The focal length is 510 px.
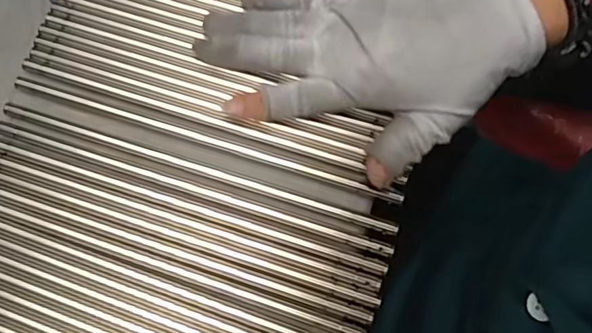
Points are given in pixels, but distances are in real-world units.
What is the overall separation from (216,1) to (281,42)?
0.055m

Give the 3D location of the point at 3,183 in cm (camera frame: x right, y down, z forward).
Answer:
(-16.3, 1.0, 26.7)

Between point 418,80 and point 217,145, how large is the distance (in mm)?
113

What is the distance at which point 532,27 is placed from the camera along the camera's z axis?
0.261 metres

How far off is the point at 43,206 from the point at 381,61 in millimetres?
198

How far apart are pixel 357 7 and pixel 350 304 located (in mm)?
157

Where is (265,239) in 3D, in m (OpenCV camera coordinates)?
(-0.017, 0.039, 0.274)

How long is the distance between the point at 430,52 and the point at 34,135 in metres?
0.221

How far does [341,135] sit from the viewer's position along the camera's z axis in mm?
292

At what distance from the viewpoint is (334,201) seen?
285 millimetres

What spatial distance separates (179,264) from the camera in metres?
0.267

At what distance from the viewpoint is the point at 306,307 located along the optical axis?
0.880 ft

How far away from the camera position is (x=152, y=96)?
0.943 ft

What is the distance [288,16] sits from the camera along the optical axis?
0.947 feet

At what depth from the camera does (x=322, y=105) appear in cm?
28.1

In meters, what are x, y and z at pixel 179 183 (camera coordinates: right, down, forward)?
(-0.065, 0.009, 0.278)

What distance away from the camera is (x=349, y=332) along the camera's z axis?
0.876 ft

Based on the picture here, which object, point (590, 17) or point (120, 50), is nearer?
point (590, 17)

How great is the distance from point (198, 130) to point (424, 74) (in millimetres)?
124

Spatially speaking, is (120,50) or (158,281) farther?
(120,50)

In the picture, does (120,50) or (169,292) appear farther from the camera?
(120,50)
